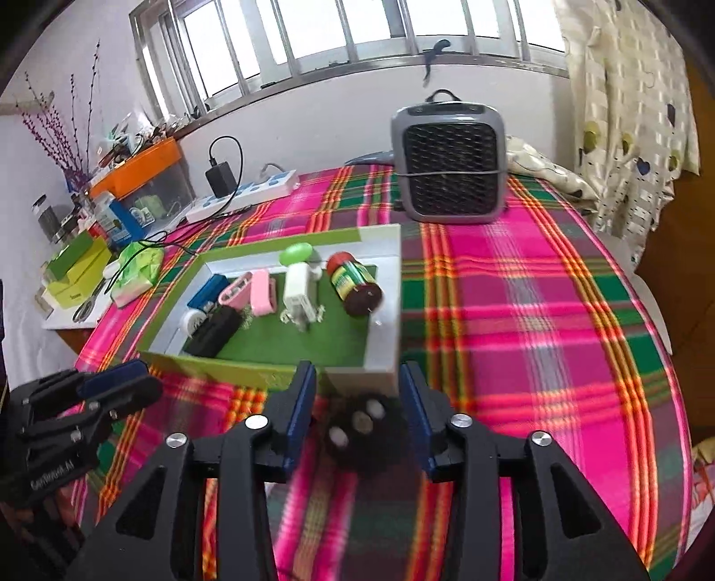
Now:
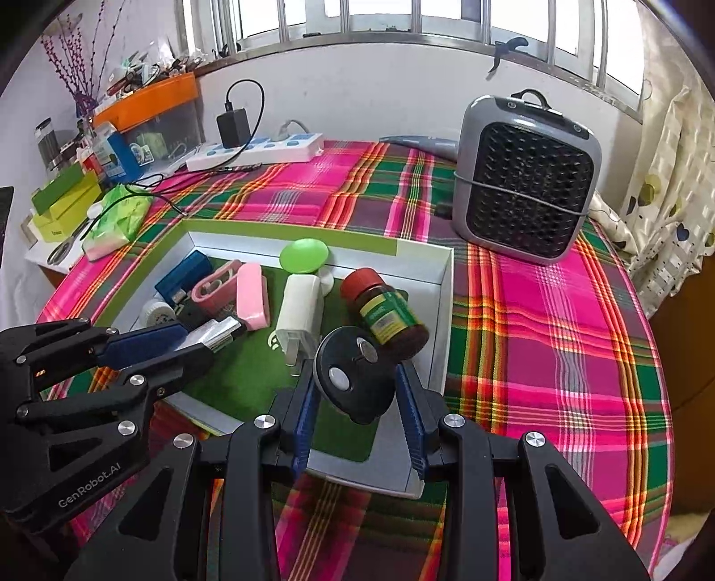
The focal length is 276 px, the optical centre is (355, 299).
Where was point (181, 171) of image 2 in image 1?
[183, 225]
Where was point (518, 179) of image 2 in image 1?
[439, 162]
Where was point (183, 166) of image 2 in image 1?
[184, 219]
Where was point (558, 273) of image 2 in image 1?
[503, 226]
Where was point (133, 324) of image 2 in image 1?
[174, 333]
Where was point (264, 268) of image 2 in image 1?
[270, 274]
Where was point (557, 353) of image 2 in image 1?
[506, 280]
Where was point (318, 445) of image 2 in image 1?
[325, 374]
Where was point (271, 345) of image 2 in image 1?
[284, 320]
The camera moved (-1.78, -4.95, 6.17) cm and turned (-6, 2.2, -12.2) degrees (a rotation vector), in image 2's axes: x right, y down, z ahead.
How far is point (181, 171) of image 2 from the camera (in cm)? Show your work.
Same point in image 1: (183, 225)
Lens distortion: too large to triangulate
Depth ≈ 42.1 cm
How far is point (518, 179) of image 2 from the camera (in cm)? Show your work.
Same point in image 1: (439, 162)
Lens distortion: too large to triangulate
Depth ≈ 16.1 cm
